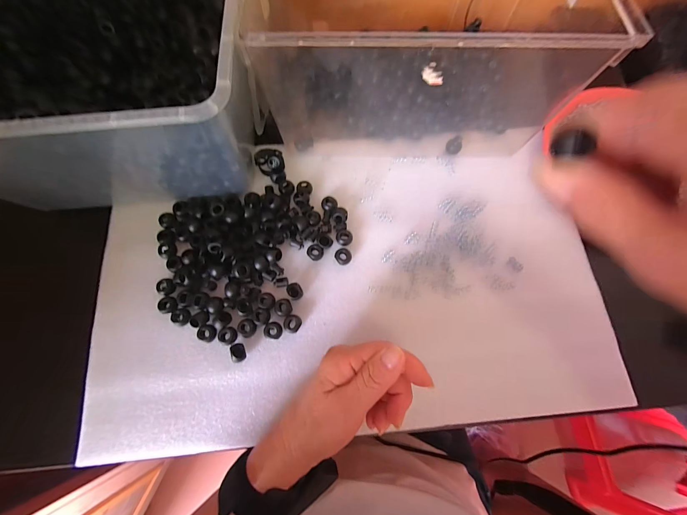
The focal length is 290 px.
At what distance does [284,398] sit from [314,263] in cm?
13.3

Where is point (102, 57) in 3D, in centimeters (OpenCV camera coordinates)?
(-25.5, -21.2, 30.9)

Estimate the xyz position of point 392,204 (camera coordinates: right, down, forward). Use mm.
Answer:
(55, -60, 328)

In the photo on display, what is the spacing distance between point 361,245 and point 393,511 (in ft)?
0.88

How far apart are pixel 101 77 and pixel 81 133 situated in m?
0.15

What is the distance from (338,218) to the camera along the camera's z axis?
12.33 inches

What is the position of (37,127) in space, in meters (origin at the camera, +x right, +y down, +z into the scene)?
(-0.199, -0.085, 0.190)

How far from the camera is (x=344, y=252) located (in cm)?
30.6

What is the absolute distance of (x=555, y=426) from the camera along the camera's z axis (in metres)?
0.97

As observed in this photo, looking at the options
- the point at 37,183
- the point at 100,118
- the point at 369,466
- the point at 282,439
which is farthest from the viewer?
the point at 369,466

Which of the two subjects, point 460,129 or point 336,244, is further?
point 460,129

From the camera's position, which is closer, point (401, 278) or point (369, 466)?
point (401, 278)

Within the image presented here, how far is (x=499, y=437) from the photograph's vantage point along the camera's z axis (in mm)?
838

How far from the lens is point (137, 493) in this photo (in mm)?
708

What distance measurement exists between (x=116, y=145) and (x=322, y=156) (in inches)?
7.89

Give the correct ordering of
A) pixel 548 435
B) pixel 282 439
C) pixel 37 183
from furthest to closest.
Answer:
1. pixel 548 435
2. pixel 37 183
3. pixel 282 439

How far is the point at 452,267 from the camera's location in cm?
30.7

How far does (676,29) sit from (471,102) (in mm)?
314

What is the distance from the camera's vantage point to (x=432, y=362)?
28.5 centimetres

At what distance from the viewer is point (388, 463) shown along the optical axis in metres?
0.37

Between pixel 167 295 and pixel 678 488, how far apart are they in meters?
1.59

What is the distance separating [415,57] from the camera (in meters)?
0.35

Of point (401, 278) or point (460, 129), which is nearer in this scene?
point (401, 278)
